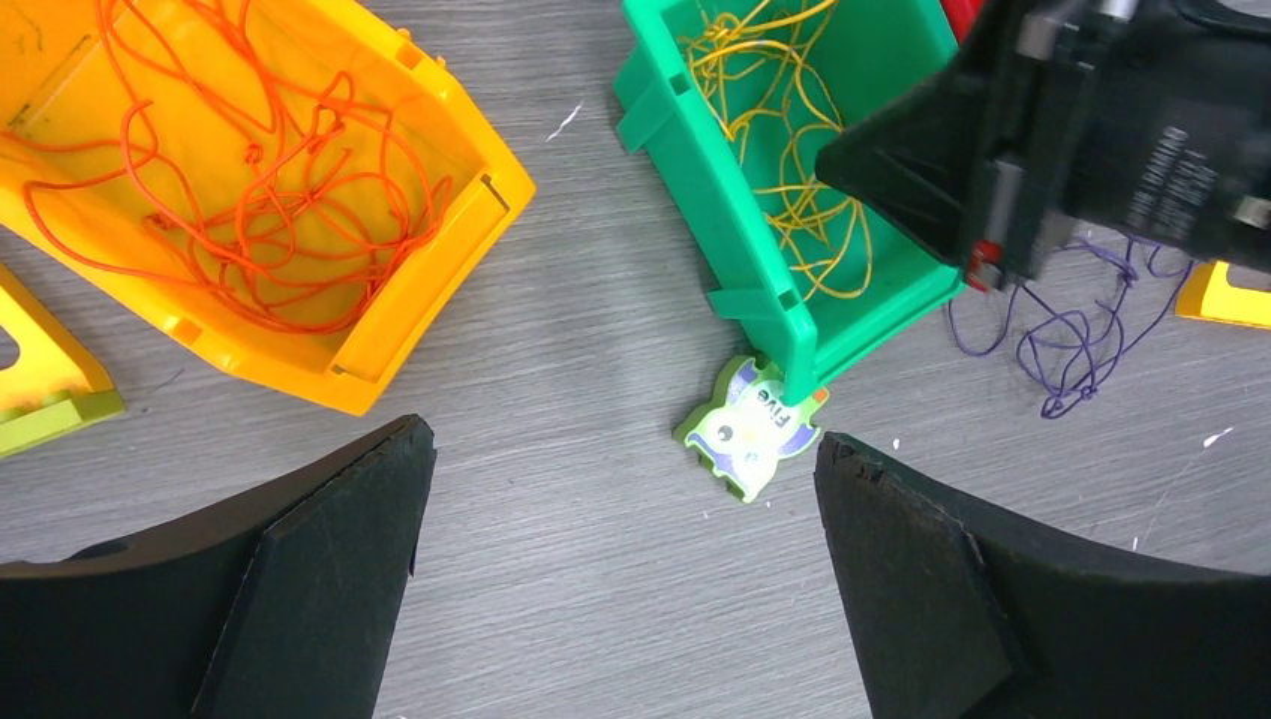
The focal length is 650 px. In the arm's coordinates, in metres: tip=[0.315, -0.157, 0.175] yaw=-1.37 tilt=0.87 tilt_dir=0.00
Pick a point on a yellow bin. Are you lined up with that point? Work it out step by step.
Yellow bin: at (319, 38)
Where the gripper would land if it went straight down: (546, 392)
Gap right in the picture ≈ -0.085 m
Gap up in the picture ≈ 0.129 m
Picture right, in the arm's axes = (cos(yaw), sin(yaw)) = (cos(-1.37), sin(-1.37)) = (0.199, -0.980)
Picture up, in the arm's axes = (-sin(yaw), cos(yaw)) = (0.980, 0.199)
Move = gap right * picture right + gap up * picture up = -0.085 * (0.199, -0.980) + 0.129 * (0.980, 0.199) = (0.110, 0.109) m
Goal = tip + move = (0.315, -0.157) + (0.110, 0.109) = (0.425, -0.048) m
Distance to move = sqrt(0.110^2 + 0.109^2) = 0.155 m
Lined up (within 0.02 m)? 0.155 >= 0.02, so no
